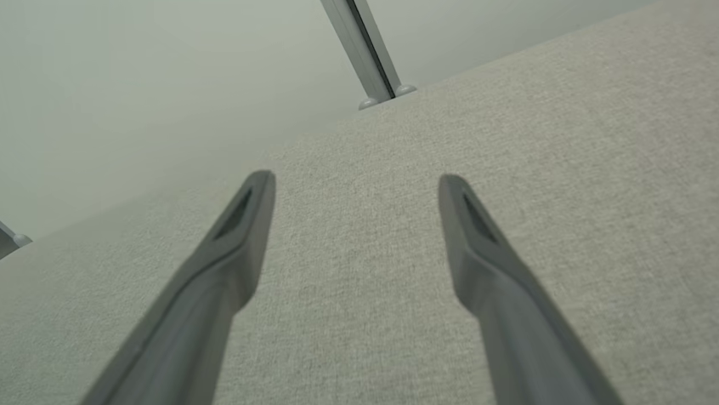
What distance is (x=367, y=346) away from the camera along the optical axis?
20.8cm

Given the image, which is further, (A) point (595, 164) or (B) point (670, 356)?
(A) point (595, 164)

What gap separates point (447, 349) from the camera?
0.624 ft

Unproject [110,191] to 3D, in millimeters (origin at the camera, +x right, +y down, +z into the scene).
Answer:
(-553, -24, 915)

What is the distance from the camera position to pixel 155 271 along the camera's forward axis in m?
0.343

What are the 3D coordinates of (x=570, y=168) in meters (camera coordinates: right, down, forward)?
(0.120, -0.019, 0.234)

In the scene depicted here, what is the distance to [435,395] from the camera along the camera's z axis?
0.589 ft

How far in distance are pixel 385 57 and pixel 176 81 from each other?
376 mm

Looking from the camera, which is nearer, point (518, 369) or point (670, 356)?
point (518, 369)

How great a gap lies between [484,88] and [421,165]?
11.3cm

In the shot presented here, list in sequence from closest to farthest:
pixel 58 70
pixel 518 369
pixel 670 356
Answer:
pixel 518 369 < pixel 670 356 < pixel 58 70

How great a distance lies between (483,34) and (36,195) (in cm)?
102.3

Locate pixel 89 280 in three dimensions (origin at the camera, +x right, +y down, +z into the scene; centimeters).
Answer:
(-24.8, 7.1, 38.5)

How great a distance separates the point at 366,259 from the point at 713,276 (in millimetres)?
161

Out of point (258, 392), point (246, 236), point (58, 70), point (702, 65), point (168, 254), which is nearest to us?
point (246, 236)

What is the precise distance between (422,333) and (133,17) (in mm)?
707

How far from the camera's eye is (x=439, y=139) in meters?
0.312

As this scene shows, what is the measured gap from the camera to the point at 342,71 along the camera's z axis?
688 millimetres

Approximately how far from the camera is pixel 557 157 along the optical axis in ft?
0.801

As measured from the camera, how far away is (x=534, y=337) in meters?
0.066

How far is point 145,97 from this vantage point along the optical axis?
0.751 m

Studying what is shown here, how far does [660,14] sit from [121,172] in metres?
0.940

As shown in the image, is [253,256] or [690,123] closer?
[253,256]
